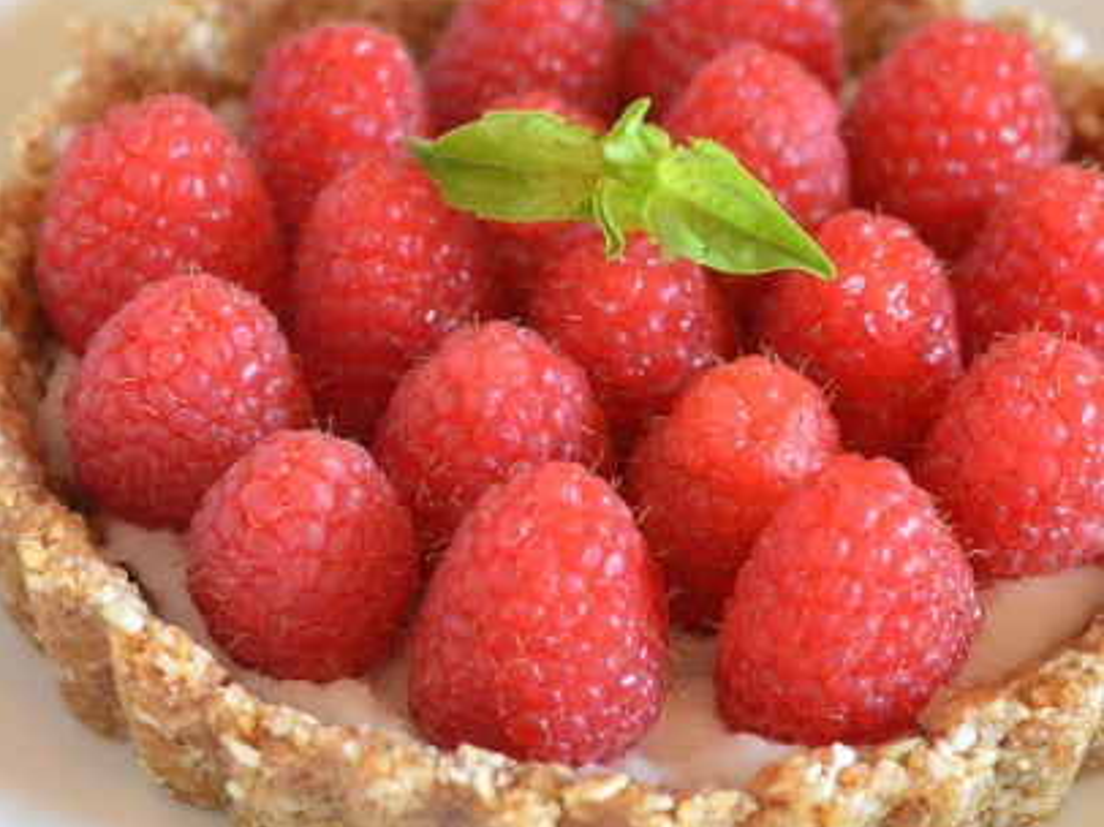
Report the depth value at the point at (305, 825).
Roughly 37cm.

Please estimate how far the fresh raspberry located at (542, 624) lies from the point at (292, 167).
Roughly 7cm.

Calculate the distance from the point at (305, 825) to the point at (613, 210).
Roughly 6cm.

Check: the fresh raspberry located at (542, 624) nearer than 15cm to camera? Return a boolean.
False

Compute the depth of the point at (613, 210) in camera coordinates.
Roughly 38cm.

